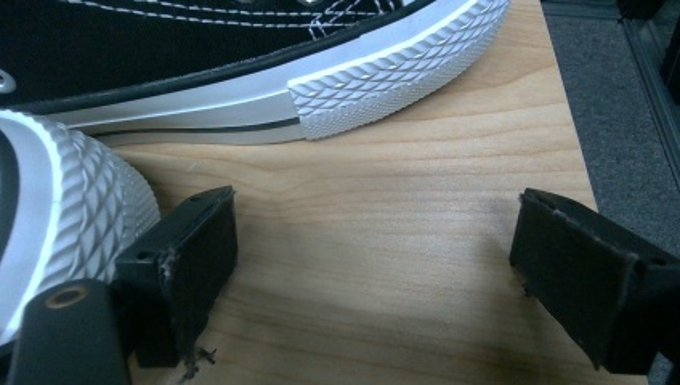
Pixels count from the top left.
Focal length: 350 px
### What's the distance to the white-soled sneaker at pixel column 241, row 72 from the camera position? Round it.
9 centimetres

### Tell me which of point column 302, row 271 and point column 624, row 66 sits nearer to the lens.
Point column 302, row 271

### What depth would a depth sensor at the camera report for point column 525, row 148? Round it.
12 centimetres

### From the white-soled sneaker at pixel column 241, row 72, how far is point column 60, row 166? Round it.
5 centimetres

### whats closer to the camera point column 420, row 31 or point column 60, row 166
Point column 60, row 166

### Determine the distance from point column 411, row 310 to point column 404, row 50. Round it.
7 centimetres

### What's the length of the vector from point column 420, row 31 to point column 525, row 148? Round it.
5 centimetres

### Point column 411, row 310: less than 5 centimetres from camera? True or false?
False

